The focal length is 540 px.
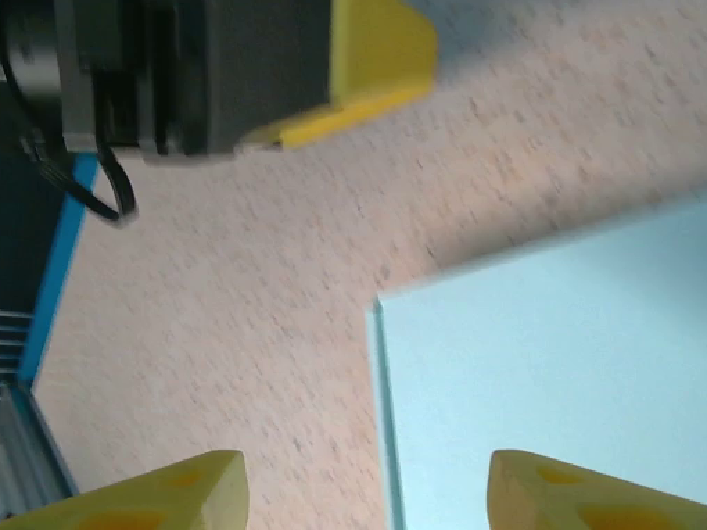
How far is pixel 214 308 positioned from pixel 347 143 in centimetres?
14.5

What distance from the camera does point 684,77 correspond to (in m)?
0.184

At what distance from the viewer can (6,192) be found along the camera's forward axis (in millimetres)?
576

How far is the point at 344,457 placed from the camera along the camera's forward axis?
0.864ft

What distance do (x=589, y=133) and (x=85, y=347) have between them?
0.462 meters

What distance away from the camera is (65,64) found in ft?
0.462

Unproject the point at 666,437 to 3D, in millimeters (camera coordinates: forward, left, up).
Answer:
(135, -79, -44)

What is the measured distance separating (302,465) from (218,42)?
21.6 centimetres

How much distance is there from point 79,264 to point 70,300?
0.124 ft

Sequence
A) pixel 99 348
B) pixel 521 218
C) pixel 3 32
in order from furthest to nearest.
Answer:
pixel 99 348 > pixel 521 218 > pixel 3 32

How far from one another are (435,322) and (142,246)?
0.329m

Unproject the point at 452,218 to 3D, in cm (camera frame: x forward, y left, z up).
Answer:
(24.1, -4.4, 2.1)

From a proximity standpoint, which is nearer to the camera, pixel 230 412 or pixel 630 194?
pixel 630 194

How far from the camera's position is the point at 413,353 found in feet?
0.632

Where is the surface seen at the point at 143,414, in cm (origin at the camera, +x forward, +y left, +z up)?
(40.5, 15.8, -11.2)

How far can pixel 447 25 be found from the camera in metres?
0.259

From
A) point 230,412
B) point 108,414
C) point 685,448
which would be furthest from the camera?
point 108,414

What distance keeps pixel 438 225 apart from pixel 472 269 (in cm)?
6.7

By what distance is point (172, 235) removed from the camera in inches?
16.25

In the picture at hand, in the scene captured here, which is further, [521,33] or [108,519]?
[521,33]

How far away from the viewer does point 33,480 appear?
0.538m

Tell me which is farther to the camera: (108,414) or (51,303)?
(51,303)

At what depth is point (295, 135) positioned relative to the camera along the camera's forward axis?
191mm
